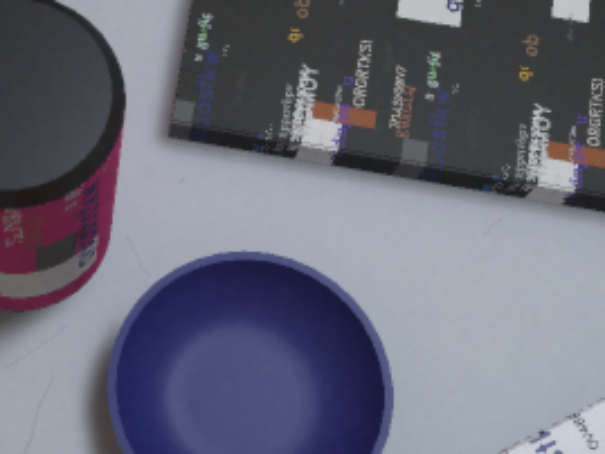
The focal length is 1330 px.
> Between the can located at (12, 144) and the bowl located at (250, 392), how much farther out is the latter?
About 4.4 inches
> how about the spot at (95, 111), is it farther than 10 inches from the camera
Yes
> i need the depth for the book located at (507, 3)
About 20.5 inches
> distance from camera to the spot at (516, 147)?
About 19.8 inches
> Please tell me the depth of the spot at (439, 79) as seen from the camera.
About 19.9 inches
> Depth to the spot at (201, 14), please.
About 19.6 inches
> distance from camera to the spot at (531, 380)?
About 19.4 inches
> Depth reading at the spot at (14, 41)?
About 14.4 inches
